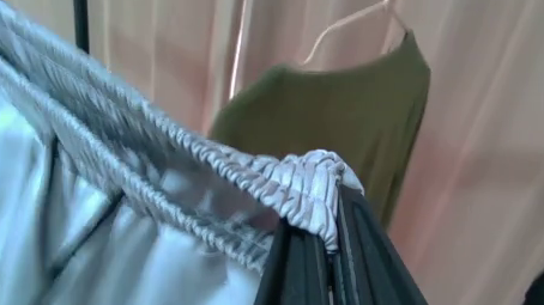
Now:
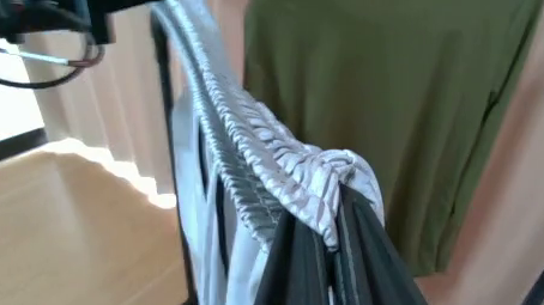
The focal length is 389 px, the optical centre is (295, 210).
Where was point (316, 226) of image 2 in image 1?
moved
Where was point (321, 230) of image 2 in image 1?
moved
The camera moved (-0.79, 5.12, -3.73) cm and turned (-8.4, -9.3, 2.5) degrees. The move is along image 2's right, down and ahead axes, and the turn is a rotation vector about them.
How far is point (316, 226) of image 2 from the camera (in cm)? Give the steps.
In image 1: it moved, so can't triangulate
Depth by eye: about 9.9 cm
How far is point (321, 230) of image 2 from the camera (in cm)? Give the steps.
In image 1: it moved, so can't triangulate
Depth by eye: about 9.9 cm
